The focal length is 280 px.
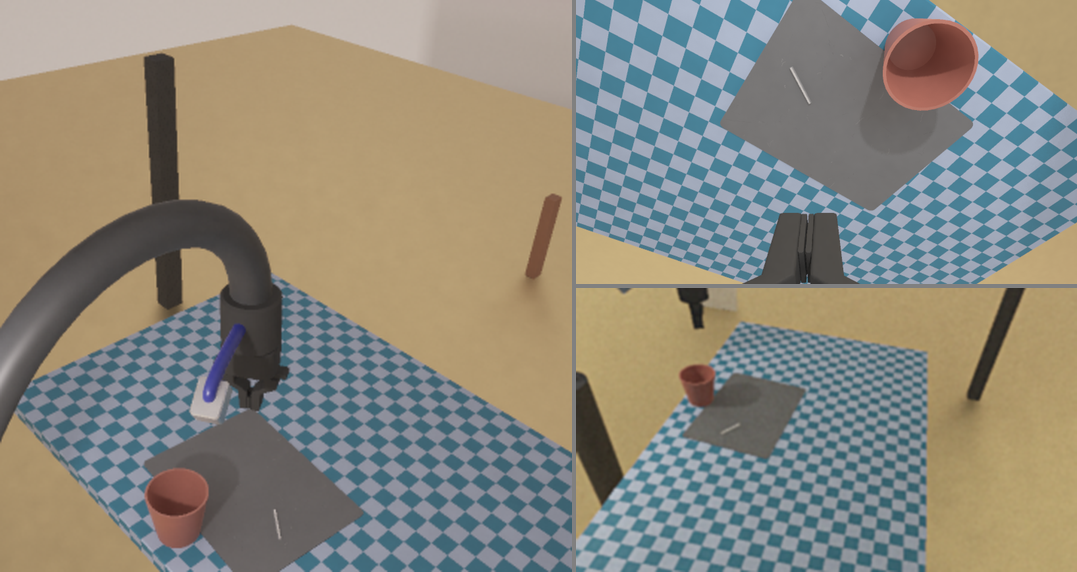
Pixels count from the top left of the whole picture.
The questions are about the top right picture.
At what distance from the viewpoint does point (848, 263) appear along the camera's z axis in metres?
0.544

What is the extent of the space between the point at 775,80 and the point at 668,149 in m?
0.196

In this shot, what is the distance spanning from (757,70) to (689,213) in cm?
29.2

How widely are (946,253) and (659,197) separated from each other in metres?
0.503

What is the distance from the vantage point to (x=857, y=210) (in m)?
0.464

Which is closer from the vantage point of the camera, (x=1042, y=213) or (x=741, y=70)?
(x=741, y=70)

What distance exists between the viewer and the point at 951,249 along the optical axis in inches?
20.15

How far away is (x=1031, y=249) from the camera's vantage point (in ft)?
1.653

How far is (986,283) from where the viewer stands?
203.9 centimetres

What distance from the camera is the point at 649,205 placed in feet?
1.551

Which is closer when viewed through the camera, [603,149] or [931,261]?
[603,149]

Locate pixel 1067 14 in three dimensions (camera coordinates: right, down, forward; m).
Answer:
(0.907, -0.481, 1.061)

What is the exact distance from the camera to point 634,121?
38.4cm

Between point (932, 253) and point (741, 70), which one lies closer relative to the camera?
point (741, 70)

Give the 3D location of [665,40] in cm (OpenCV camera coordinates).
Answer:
(-18.4, -11.6, 32.3)

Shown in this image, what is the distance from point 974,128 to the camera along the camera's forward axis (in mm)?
373

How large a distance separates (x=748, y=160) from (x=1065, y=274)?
8.155 ft
